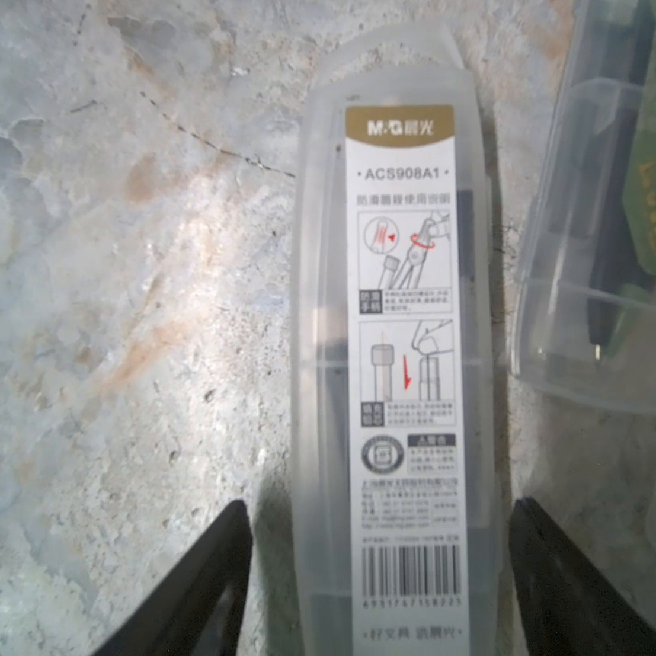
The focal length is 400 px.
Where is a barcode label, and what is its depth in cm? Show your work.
Position in the image: (410, 570)
Edges: (361, 572), (460, 569)
Apparent size = sqrt((460 - 361)**2 + (572 - 569)**2) = 99 px
Real size ~ 2.2 cm
Depth = focal length * real size / apparent size = 400 * 2.2 / 99 = 8.9 cm
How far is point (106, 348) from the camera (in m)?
0.107
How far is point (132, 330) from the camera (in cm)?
10.7
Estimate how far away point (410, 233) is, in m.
0.091
